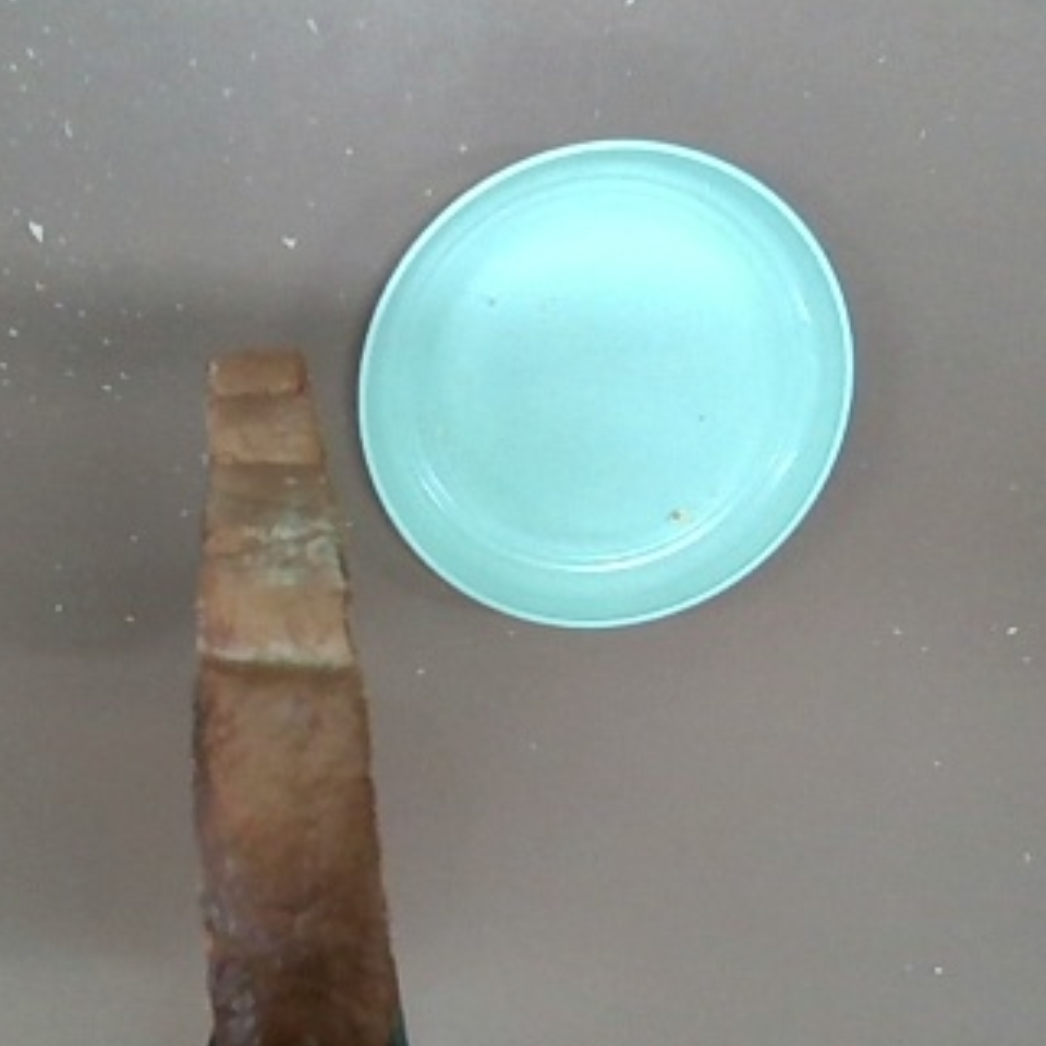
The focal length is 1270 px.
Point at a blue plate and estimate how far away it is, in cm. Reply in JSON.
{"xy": [606, 348], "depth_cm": 51.4}
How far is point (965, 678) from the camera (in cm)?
58.7
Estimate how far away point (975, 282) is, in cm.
51.8
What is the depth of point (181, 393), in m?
0.518
